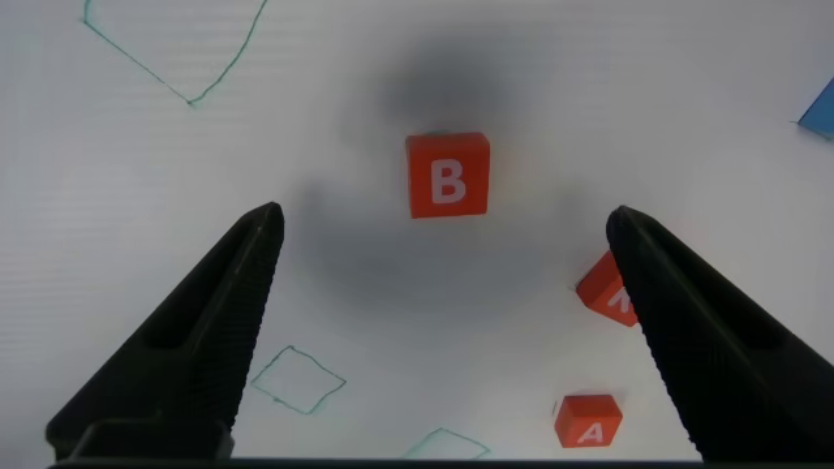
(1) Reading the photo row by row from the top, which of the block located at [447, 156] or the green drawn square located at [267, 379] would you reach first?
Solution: the block
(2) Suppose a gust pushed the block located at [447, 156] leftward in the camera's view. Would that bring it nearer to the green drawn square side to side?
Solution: yes
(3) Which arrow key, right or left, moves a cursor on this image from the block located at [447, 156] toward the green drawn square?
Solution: left
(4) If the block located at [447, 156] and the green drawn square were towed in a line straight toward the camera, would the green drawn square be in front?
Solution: no
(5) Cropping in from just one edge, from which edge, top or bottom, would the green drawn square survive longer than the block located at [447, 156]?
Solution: top
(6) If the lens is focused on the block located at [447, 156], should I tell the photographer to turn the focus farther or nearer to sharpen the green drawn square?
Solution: farther
